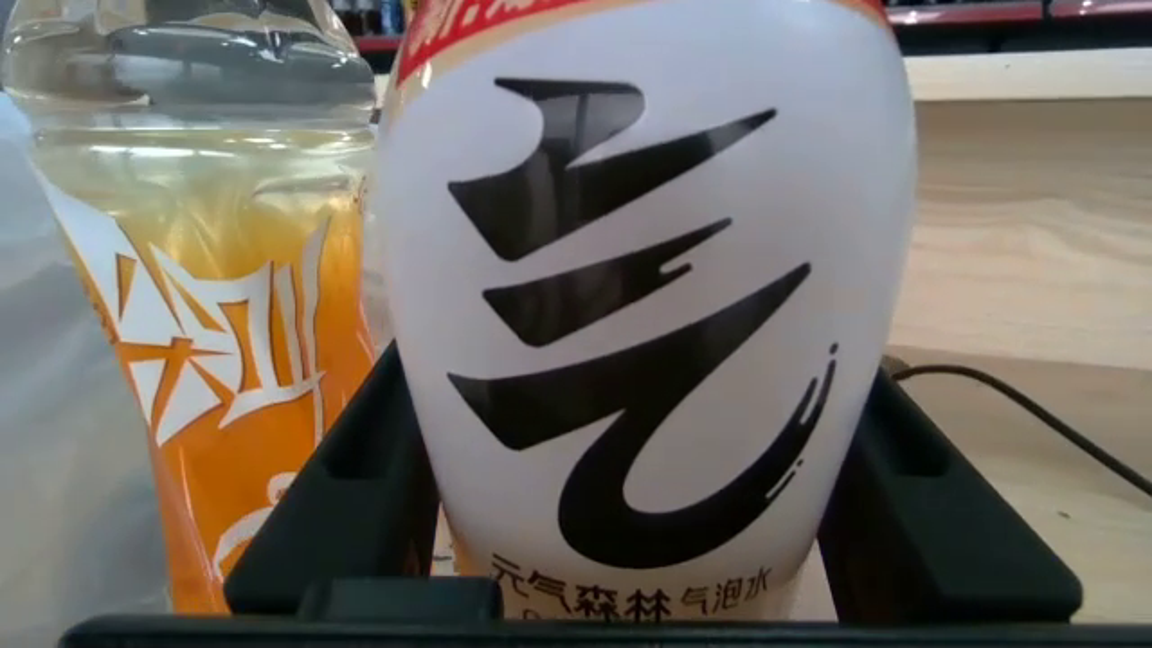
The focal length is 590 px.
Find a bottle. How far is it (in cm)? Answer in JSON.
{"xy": [641, 191], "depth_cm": 5.7}
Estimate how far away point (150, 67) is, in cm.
10.3
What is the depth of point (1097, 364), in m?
0.374
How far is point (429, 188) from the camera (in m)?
0.062
